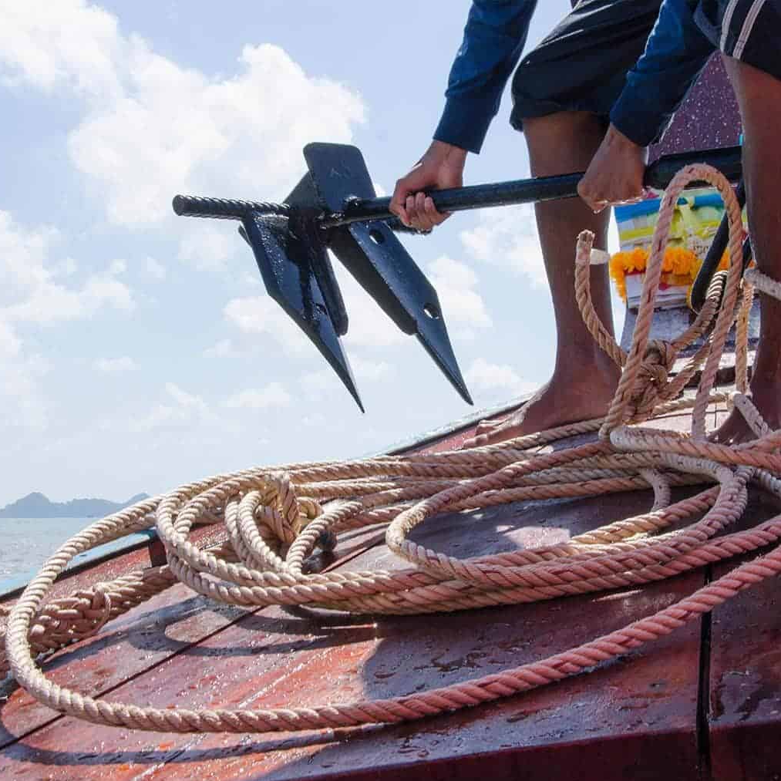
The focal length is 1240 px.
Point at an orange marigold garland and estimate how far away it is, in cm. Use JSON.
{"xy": [671, 271], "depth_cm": 224.0}
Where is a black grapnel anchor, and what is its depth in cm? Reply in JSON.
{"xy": [381, 252], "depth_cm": 149.0}
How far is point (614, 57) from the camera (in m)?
1.351
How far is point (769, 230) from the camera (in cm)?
106.6
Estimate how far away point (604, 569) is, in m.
0.821
